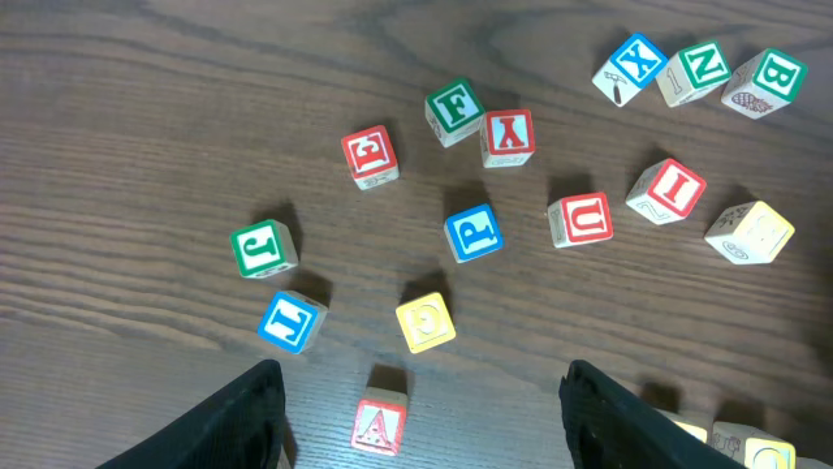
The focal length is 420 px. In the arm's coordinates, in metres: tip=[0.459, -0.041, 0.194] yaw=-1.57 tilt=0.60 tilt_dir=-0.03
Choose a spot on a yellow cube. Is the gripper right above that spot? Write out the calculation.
Yellow cube: pixel (423, 314)
Spot straight below the gripper: (411, 328)
Error right in the picture ≈ 0.007 m
Error up in the picture ≈ 0.009 m
Picture right, in the arm's axes = (cos(yaw), sin(yaw)) = (cos(-1.57), sin(-1.57)) = (0.001, -1.000)
Picture up, in the arm's axes = (-sin(yaw), cos(yaw)) = (1.000, 0.001)
Move = error right × picture right + error up × picture up = 0.007 × (0.001, -1.000) + 0.009 × (1.000, 0.001) = (0.009, -0.007) m
Goal = tip + move = (0.459, -0.041) + (0.009, -0.007) = (0.468, -0.048) m
Length of the move = √(0.009² + (-0.007)²) = 0.011 m
Lined up (within 0.02 m)? 0.011 < 0.02, so yes
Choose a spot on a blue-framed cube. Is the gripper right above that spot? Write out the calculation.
Blue-framed cube: pixel (473, 229)
Spot straight below the gripper: (411, 328)
Error right in the picture ≈ 0.038 m
Error up in the picture ≈ 0.062 m
Picture right, in the arm's axes = (cos(yaw), sin(yaw)) = (cos(-1.57), sin(-1.57)) = (0.001, -1.000)
Picture up, in the arm's axes = (-sin(yaw), cos(yaw)) = (1.000, 0.001)
Move = error right × picture right + error up × picture up = 0.038 × (0.001, -1.000) + 0.062 × (1.000, 0.001) = (0.062, -0.038) m
Goal = tip + move = (0.459, -0.041) + (0.062, -0.038) = (0.521, -0.079) m
Length of the move = √(0.062² + (-0.038)²) = 0.073 m
Lined up (within 0.02 m)? 0.073 ≥ 0.02, so no
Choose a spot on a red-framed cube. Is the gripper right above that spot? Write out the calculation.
Red-framed cube: pixel (368, 149)
Spot straight below the gripper: (411, 328)
Error right in the picture ≈ -0.030 m
Error up in the picture ≈ 0.114 m
Picture right, in the arm's axes = (cos(yaw), sin(yaw)) = (cos(-1.57), sin(-1.57)) = (0.001, -1.000)
Picture up, in the arm's axes = (-sin(yaw), cos(yaw)) = (1.000, 0.001)
Move = error right × picture right + error up × picture up = -0.030 × (0.001, -1.000) + 0.114 × (1.000, 0.001) = (0.114, 0.030) m
Goal = tip + move = (0.459, -0.041) + (0.114, 0.030) = (0.573, -0.011) m
Length of the move = √(0.114² + 0.030²) = 0.118 m
Lined up (within 0.02 m)? 0.118 ≥ 0.02, so no
